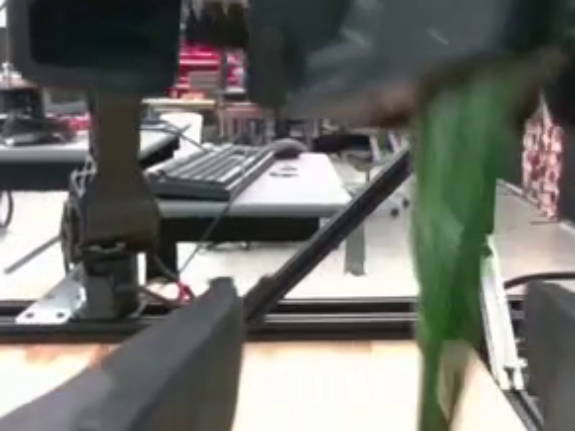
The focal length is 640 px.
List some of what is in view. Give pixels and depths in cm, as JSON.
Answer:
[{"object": "stem", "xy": [451, 232], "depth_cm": 10.6}]

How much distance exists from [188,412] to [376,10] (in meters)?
0.076

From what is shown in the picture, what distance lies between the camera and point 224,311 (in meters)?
0.093

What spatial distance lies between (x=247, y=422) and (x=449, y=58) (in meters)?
0.442

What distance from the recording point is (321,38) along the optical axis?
0.138 metres

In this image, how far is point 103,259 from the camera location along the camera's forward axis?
0.646 meters

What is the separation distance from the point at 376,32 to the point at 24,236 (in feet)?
14.194

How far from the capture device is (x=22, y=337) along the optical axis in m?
0.644

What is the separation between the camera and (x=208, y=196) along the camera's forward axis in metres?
0.982

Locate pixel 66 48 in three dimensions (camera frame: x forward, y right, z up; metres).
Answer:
(0.167, -0.057, 0.043)

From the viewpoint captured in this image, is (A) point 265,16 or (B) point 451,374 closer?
(B) point 451,374

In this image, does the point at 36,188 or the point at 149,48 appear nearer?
the point at 149,48

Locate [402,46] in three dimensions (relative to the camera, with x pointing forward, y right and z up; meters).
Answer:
(0.107, 0.020, 0.029)

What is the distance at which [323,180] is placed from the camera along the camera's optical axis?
1.186m

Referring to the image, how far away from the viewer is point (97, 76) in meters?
0.170

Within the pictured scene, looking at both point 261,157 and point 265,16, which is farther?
point 261,157

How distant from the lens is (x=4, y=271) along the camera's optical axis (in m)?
3.368

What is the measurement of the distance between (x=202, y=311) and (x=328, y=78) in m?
0.061
